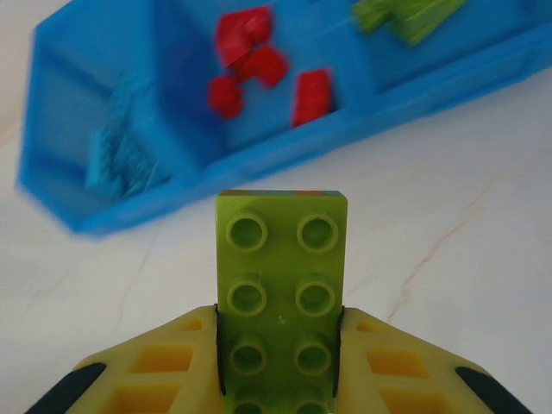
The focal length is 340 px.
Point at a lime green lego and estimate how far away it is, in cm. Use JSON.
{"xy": [280, 239], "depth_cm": 8.3}
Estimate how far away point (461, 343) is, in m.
0.229
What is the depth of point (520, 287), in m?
0.224
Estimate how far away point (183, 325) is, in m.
0.080
